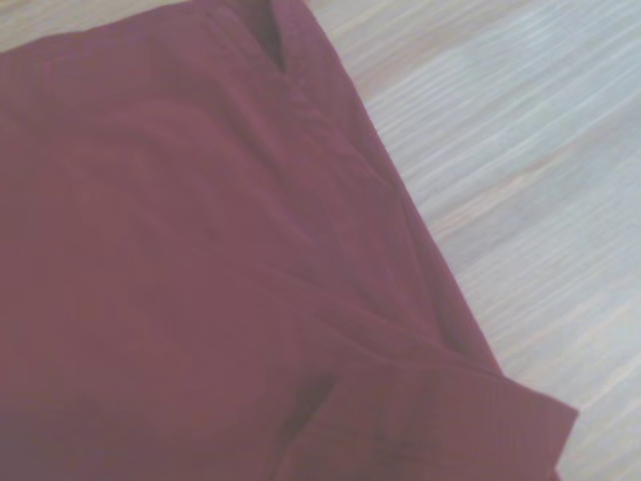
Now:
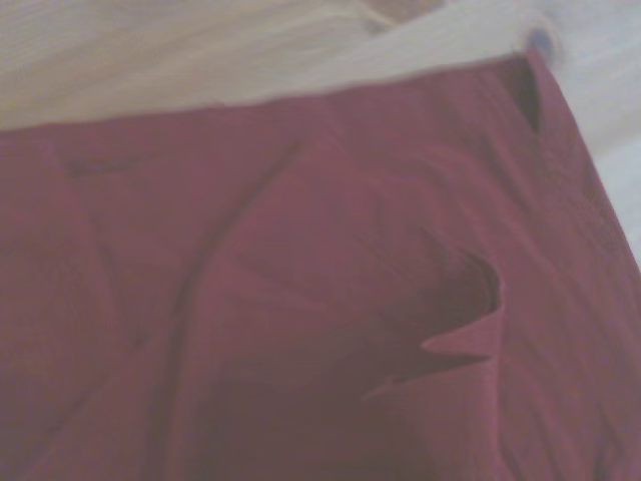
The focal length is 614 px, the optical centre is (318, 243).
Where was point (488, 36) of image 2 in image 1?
out of view
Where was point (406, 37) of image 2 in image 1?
out of view
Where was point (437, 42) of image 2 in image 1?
out of view
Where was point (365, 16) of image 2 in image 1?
out of view
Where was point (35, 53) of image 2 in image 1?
out of view
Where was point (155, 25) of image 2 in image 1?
out of view
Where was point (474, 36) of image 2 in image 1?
out of view
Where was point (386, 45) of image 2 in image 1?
out of view
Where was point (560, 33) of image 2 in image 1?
out of view
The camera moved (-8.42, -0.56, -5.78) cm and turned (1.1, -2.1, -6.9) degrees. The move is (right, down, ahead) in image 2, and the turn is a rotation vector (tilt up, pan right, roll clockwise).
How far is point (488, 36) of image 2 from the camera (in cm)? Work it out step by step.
In image 1: out of view, so can't triangulate
Estimated depth ≈ 25.3 cm
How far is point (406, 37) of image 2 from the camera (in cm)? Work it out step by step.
In image 1: out of view, so can't triangulate
Estimated depth ≈ 25.0 cm
